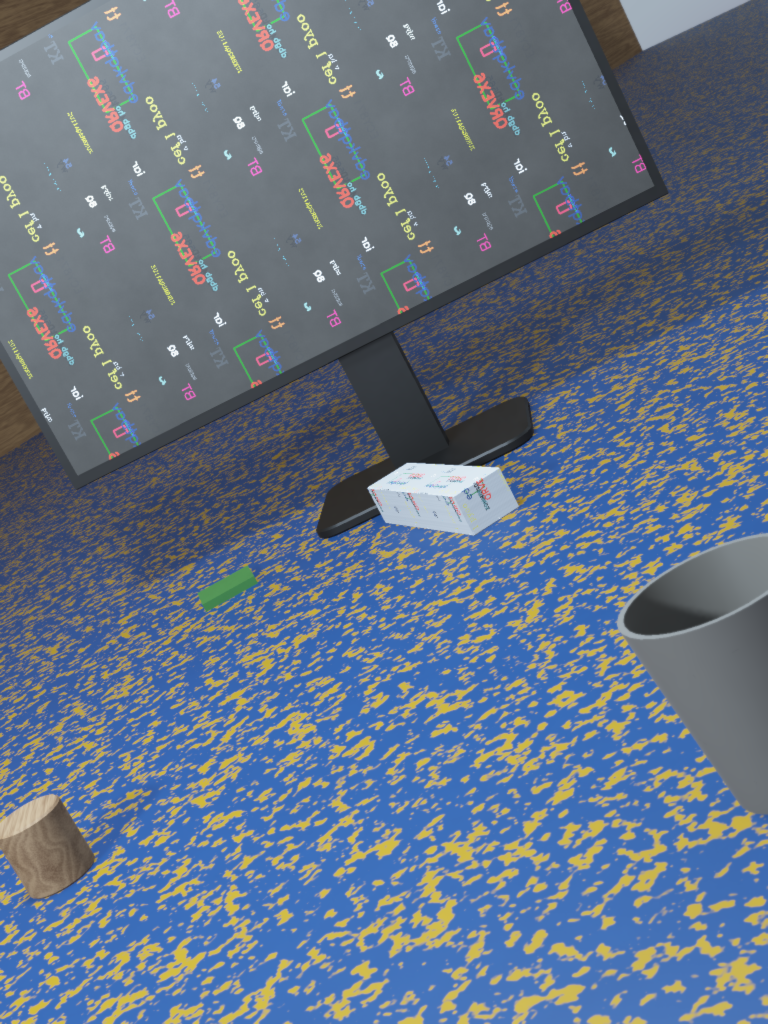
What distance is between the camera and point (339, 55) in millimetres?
1512

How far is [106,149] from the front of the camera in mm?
1544

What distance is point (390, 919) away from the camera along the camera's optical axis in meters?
0.803

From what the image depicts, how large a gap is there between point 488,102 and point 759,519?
1.990ft

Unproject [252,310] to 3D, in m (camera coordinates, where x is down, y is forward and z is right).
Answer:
(-0.186, 1.578, -0.121)

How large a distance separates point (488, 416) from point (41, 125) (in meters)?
0.496

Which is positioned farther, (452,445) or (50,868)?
(452,445)

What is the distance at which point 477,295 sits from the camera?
248.3cm

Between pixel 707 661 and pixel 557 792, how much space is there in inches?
6.98

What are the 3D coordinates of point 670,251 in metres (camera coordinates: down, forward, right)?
(-0.313, 2.050, 0.344)

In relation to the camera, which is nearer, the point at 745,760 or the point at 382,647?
the point at 745,760

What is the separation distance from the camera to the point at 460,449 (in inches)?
62.25

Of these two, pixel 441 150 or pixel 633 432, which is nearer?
pixel 633 432

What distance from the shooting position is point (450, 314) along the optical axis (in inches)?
96.13

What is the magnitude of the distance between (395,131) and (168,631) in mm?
491

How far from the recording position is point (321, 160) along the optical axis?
153.8 cm

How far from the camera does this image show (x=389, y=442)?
5.304 ft
